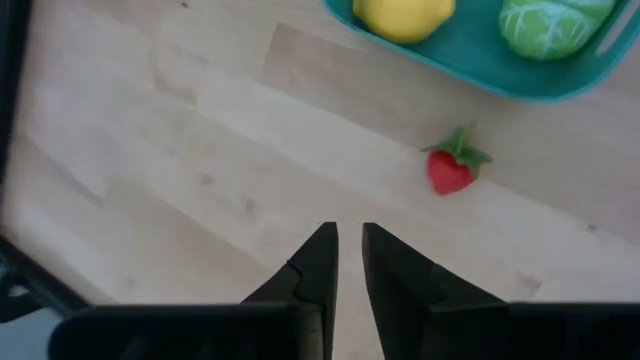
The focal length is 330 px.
Reading the image from its top edge downward, does the strawberry seen at (451, 166) come after the lemon?
Answer:
yes
If grasping right here misses the strawberry seen at (451, 166), was the gripper too far to the right or left in the camera view?
Answer:
left
If the photo is revealed on screen with an upward wipe, which of the lemon or the strawberry seen at (451, 166) shows up first?
Answer:
the strawberry
